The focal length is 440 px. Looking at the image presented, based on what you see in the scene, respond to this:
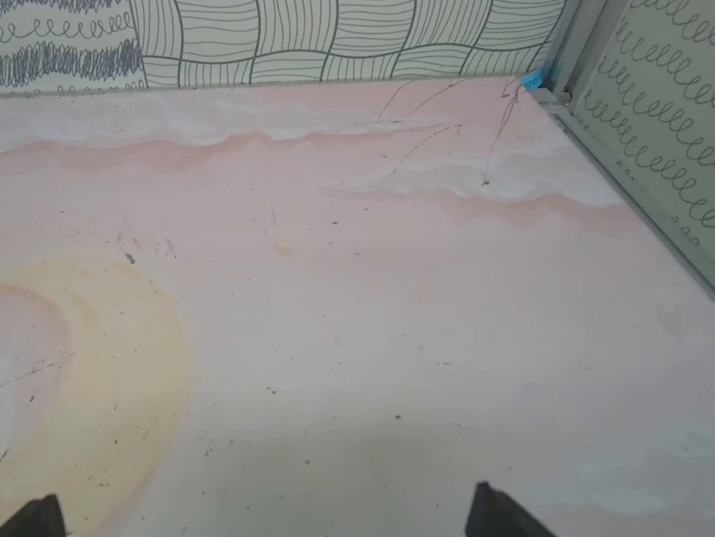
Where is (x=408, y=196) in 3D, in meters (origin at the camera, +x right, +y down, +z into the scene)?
(0.030, -0.044, 0.303)

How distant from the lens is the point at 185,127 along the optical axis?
1.055 ft

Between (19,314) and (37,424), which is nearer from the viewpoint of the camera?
(37,424)

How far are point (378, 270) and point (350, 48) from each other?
0.816 ft

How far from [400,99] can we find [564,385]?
248 millimetres

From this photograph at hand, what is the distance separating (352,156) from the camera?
1.067 ft

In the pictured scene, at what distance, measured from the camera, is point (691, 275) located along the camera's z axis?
0.945 feet

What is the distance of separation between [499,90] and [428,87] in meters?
0.06

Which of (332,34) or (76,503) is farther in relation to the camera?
(332,34)

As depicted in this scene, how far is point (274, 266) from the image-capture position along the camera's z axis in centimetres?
24.4

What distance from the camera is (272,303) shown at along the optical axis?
0.23m

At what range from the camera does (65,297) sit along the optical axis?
0.21 m

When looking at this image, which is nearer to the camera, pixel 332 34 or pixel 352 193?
pixel 352 193

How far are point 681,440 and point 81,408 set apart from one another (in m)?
0.26

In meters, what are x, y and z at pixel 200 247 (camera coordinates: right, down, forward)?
(-0.093, -0.012, 0.245)

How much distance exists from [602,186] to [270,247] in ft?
0.74

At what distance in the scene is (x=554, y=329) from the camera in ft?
0.81

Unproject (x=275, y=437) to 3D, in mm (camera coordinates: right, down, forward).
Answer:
(-36, 67, 182)

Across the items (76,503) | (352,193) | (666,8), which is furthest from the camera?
(666,8)

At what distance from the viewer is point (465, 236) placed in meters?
0.28

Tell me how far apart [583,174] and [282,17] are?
0.26 meters

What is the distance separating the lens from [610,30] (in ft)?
1.44

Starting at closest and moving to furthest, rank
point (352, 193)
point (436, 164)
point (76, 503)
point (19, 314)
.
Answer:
1. point (76, 503)
2. point (19, 314)
3. point (352, 193)
4. point (436, 164)
